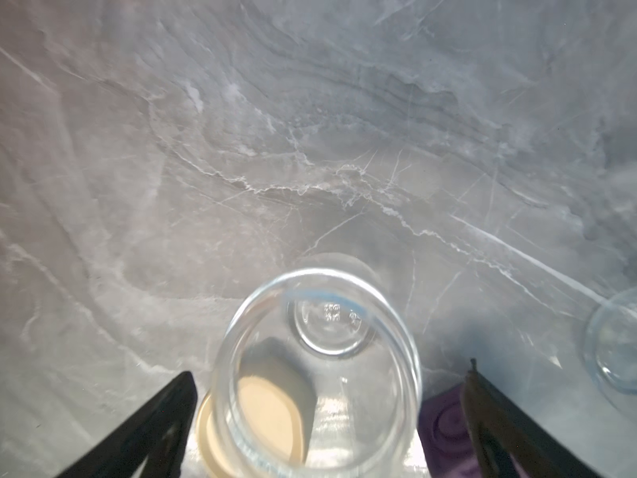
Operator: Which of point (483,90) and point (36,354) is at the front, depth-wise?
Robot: Looks like point (483,90).
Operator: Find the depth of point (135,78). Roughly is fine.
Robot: Around 22 centimeters.
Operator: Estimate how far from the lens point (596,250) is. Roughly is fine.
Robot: Depth: 17 centimeters.
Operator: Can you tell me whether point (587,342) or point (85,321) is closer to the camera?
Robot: Point (587,342) is nearer the lens.
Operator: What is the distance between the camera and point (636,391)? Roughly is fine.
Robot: Point (636,391) sits about 17 centimeters away.
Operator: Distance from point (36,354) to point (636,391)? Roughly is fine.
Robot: About 46 centimeters apart.
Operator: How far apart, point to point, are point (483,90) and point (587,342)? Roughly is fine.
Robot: I'd say 18 centimeters.
